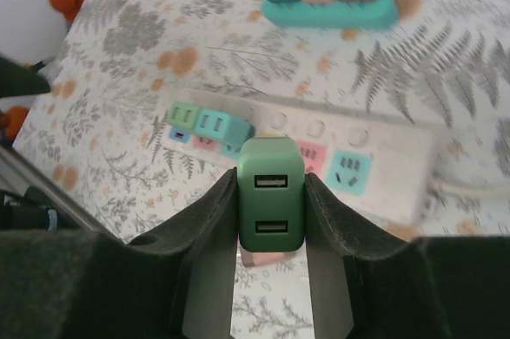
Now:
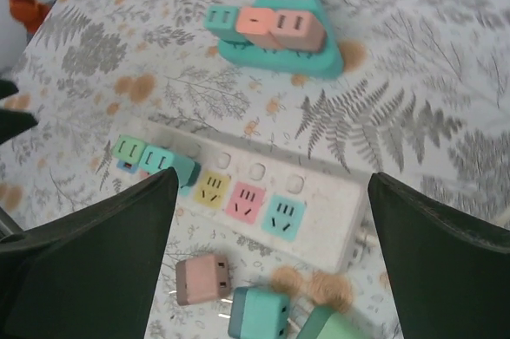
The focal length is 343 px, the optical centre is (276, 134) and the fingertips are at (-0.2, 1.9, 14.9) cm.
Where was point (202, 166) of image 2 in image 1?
[257, 129]
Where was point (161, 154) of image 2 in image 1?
[217, 116]
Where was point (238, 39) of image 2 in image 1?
out of view
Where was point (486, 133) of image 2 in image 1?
out of view
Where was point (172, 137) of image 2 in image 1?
[222, 103]
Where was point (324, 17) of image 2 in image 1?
out of view
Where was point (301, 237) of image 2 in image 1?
[369, 191]
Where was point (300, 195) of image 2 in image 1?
[364, 149]
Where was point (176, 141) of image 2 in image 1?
[227, 107]
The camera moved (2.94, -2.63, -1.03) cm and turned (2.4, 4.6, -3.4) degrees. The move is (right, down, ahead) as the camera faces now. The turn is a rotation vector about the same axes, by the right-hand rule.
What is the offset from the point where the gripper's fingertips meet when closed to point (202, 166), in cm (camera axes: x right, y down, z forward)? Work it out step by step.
In image 1: (257, 129)
Lens distortion: small
Without the rotation = (257, 129) rotated by (-2.4, -4.6, 3.4) degrees = (229, 141)
Shift in x = 229 - 202 = 27 px
Pixels from centre = 229 - 276 = -47 px
Depth = (focal length * move right - pixels from centre * move ahead) / shift = (343 * 2.94 - (-47) * (-1.03)) / 27 = (1008.42 - 48.41) / 27 = 960.01 / 27 = 35.6 cm
Right of the camera = (x - centre x) * depth / focal length = (202 - 276) * 35.6 / 343 = -7.7 cm
Down from the camera = (y - centre y) * depth / focal length = (166 - 134) * 35.6 / 343 = 3.3 cm
From the fingertips = (right, down, depth) - fingertips = (-7.7, 3.3, 35.6) - (-0.2, 1.9, 14.9) = (-7.5, 1.4, 20.7) cm
If I closed now, would that point be between the fingertips? no
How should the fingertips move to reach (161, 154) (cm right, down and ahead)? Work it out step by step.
In image 1: (217, 116)
Lens distortion: small
Without the rotation = (217, 116) rotated by (-2.4, -4.6, 3.4) degrees = (189, 126)
Shift in x = 189 - 161 = 28 px
Pixels from centre = 189 - 276 = -87 px
Depth = (focal length * move right - pixels from centre * move ahead) / shift = (343 * 2.94 - (-87) * (-1.03)) / 28 = (1008.42 - 89.61) / 28 = 918.81 / 28 = 32.8 cm
Right of the camera = (x - centre x) * depth / focal length = (161 - 276) * 32.8 / 343 = -11.0 cm
Down from the camera = (y - centre y) * depth / focal length = (154 - 134) * 32.8 / 343 = 1.9 cm
From the fingertips = (right, down, depth) - fingertips = (-11.0, 1.9, 32.8) - (-0.2, 1.9, 14.9) = (-10.8, 0.0, 17.9) cm
If I closed now, would that point be between the fingertips? no
